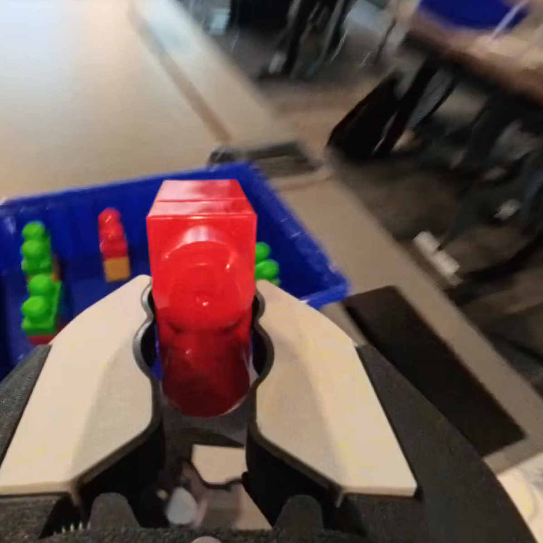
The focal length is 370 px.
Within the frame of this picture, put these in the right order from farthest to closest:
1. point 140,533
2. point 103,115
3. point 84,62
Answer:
point 84,62, point 103,115, point 140,533

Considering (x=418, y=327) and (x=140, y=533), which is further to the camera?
(x=418, y=327)

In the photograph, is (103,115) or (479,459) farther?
(103,115)

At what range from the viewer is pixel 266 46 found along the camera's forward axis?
3669 mm

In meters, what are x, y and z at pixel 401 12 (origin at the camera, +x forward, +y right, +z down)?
(1.904, 0.541, -1.140)

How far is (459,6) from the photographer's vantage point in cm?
178.8

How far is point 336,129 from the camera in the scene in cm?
247.3

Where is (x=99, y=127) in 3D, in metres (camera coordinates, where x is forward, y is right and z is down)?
(0.752, -0.369, -0.303)

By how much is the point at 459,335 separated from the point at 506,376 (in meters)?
0.075

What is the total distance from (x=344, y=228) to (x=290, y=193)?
126 mm

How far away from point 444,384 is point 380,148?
7.494ft

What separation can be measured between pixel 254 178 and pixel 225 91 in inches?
21.19

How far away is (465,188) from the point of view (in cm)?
253.7

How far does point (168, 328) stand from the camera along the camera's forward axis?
0.101 meters

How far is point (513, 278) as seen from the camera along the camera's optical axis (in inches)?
79.58

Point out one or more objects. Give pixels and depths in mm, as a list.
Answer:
- bench [35,90]: 796 mm
- red block assembly [201,246]: 91 mm
- blue bin [304,251]: 487 mm

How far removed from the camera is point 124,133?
75.5 cm

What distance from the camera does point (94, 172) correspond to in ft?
2.111
